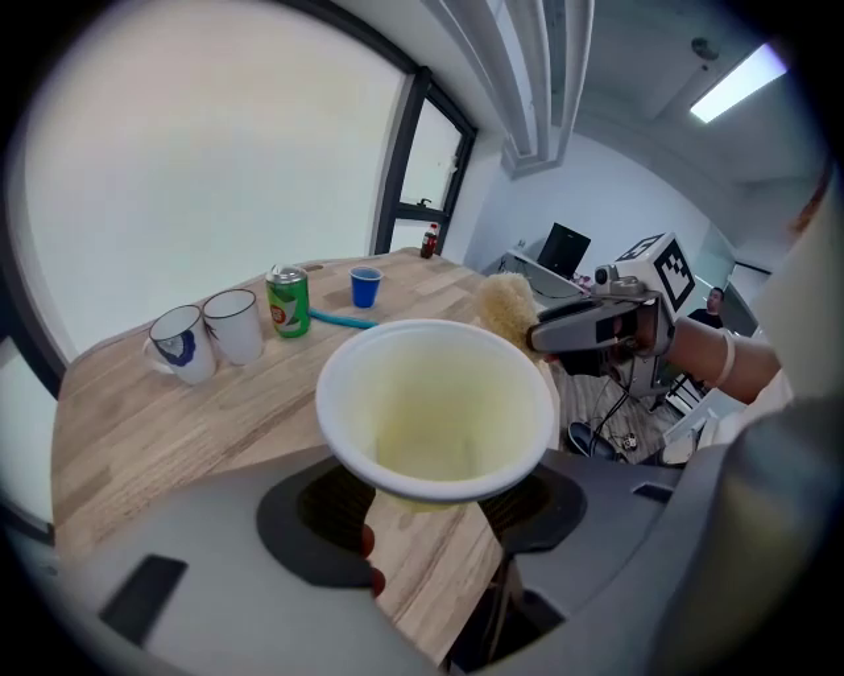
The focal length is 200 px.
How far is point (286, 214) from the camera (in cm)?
67.0
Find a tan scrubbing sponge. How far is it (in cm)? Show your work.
Pixel: (505, 299)
Edges: (480, 320), (535, 315)
Apparent size = √((535 - 480)² + (320 - 315)²) = 55 px
Actual size ≈ 4.9 cm
Distance = focal length × actual size / apparent size = 200 × 4.9 / 55 = 17.8 cm
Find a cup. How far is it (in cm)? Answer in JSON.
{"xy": [241, 341], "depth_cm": 22.0}
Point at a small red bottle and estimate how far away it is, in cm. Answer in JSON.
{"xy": [429, 243], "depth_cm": 86.5}
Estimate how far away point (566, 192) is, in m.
1.81
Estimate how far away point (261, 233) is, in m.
0.62
